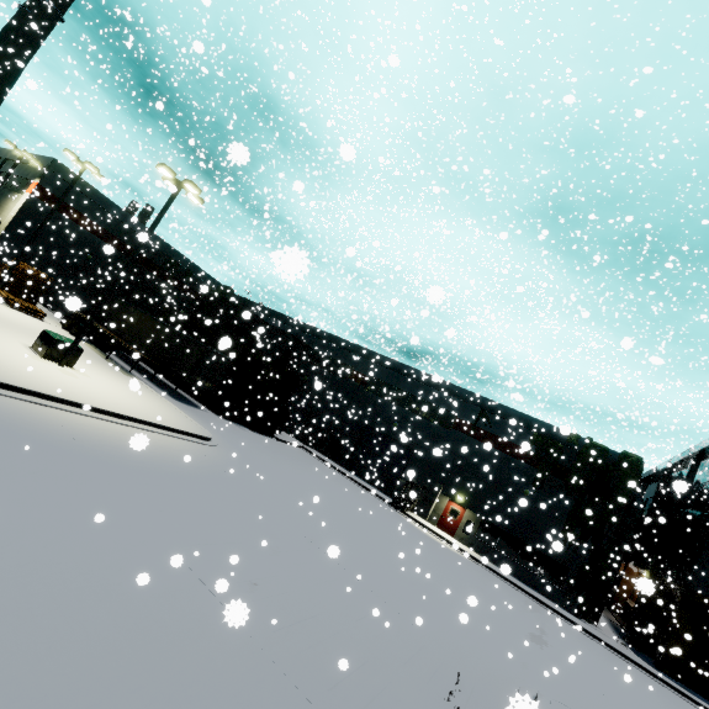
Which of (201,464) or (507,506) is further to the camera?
(507,506)

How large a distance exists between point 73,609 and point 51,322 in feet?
91.2

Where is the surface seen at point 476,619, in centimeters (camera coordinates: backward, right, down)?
(-1495, 459, 1001)

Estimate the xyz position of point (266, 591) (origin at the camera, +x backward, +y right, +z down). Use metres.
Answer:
(-8.83, -1.97, 5.33)

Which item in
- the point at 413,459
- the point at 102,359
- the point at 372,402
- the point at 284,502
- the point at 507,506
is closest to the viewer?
the point at 284,502

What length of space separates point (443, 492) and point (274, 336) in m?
18.7

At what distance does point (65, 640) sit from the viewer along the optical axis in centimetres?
502

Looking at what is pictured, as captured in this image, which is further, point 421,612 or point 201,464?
point 201,464

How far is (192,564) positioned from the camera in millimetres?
8284

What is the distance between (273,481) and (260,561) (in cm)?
865

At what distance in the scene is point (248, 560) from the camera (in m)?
9.75

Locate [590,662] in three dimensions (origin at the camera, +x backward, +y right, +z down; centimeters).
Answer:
(-1765, 1042, 1368)

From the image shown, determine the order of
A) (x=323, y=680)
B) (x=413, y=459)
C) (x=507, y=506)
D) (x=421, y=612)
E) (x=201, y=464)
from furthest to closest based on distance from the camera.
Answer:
(x=413, y=459) → (x=507, y=506) → (x=201, y=464) → (x=421, y=612) → (x=323, y=680)

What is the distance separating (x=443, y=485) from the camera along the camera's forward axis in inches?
1234

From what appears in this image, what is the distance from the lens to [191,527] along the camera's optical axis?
984cm

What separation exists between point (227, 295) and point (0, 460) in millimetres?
42590

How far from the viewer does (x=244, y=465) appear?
61.1ft

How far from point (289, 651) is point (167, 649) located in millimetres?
2406

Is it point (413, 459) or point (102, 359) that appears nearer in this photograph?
point (102, 359)

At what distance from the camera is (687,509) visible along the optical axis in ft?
84.6

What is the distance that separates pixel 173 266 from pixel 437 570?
3854 cm

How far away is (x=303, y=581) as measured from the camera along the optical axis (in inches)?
405

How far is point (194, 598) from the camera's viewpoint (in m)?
7.23
